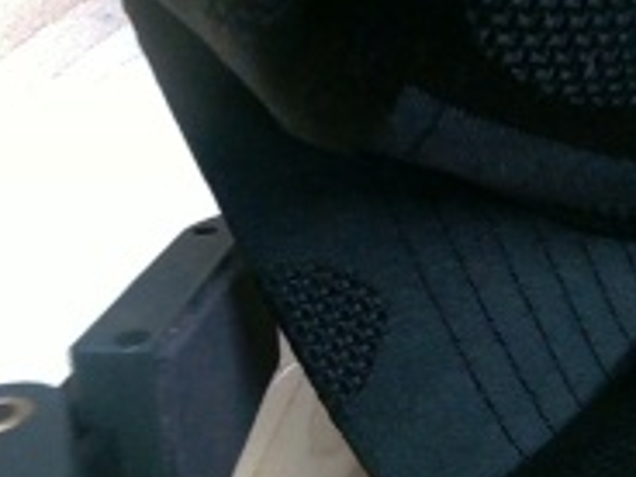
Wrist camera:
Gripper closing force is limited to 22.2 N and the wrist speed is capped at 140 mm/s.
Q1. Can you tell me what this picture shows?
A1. It is a close-up of dark fabric with textured patches and thin lines, next to a dark, blocky part that looks like a piece of the gripper.

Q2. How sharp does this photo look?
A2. Rather soft and blurry

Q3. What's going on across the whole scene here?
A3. Dark, folded fabric fills most of the right side, with a rounded patch of coarse texture and several thin dark lines on it. At the lower left is a dark, angular part with small round holes, probably part of the gripper. Behind them is a very bright, pale area, with a light tan surface showing at the bottom.

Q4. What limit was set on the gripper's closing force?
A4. 22.2 N

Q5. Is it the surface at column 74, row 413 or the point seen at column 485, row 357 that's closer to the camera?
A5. the surface at column 74, row 413

